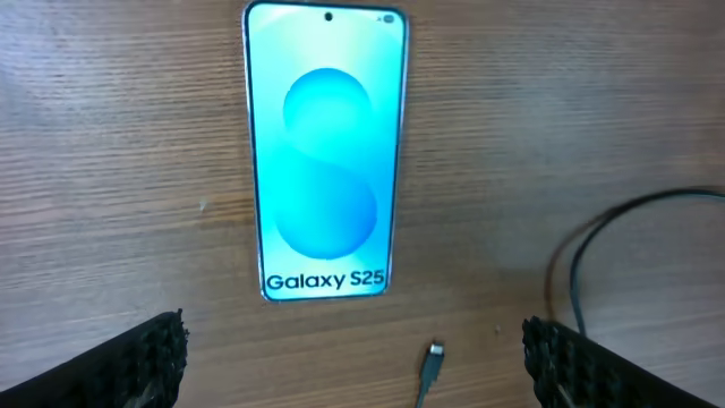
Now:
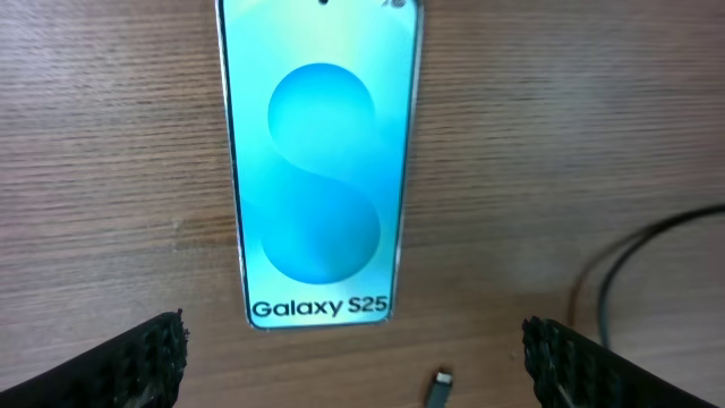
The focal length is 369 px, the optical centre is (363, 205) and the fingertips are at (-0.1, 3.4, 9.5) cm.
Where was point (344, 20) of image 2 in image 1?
[346, 33]
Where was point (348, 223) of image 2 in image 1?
[350, 204]
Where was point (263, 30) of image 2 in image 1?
[280, 42]
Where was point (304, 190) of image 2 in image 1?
[313, 176]
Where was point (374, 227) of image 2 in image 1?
[372, 208]
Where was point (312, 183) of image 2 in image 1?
[320, 169]
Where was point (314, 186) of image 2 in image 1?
[322, 172]
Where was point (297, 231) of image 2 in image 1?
[306, 212]
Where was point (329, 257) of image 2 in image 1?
[334, 235]
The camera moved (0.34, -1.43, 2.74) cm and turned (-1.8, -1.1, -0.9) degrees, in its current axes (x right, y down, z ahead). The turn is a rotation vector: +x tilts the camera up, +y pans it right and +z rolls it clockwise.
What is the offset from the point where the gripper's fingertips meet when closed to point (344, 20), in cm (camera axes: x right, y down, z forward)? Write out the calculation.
Match in image 1: (346, 33)
Lens distortion: small
With the camera's turn undone = (346, 33) rotated by (1.8, 1.1, 0.9) degrees = (356, 19)
Parallax in x = 356 − 344 = 12 px
Pixels from centre = 356 − 363 = -7 px
Depth = (focal length × move right − pixels from centre × move ahead) ÷ parallax = (369 × 0.34 − (-7) × 2.74) ÷ 12 = (125.46 − (-19.18)) ÷ 12 = 144.64 ÷ 12 = 12.1 cm
Right of the camera = (x − centre x) × depth ÷ focal length = (344 − 363) × 12.1 ÷ 369 = -0.6 cm
Down from the camera = (y − centre y) × depth ÷ focal length = (20 − 205) × 12.1 ÷ 369 = -6.1 cm
Offset = (right, down, depth) − fingertips = (-0.6, -6.1, 12.1) − (-0.1, 3.4, 9.5) = (-0.5, -9.5, 2.6) cm
Would the fingertips close on that exact spot? no
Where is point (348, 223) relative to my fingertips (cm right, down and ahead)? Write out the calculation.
Match in image 1: (350, 204)
Lens distortion: small
With the camera's turn undone = (350, 204) rotated by (1.8, 1.1, 0.9) degrees = (357, 192)
Parallax in y = 192 − 223 = -31 px
Pixels from centre = 192 − 205 = -13 px
Depth = (focal length × move down − pixels from centre × move ahead) ÷ parallax = (369 × (-1.43) − (-13) × 2.74) ÷ (-31) = (-527.67 − (-35.62)) ÷ (-31) = -492.05 ÷ (-31) = 15.9 cm
Right of the camera = (x − centre x) × depth ÷ focal length = (348 − 363) × 15.9 ÷ 369 = -0.6 cm
Down from the camera = (y − centre y) × depth ÷ focal length = (223 − 205) × 15.9 ÷ 369 = 0.8 cm
Offset = (right, down, depth) − fingertips = (-0.6, 0.8, 15.9) − (-0.1, 3.4, 9.5) = (-0.5, -2.6, 6.4) cm
Would the fingertips close on that exact spot? no
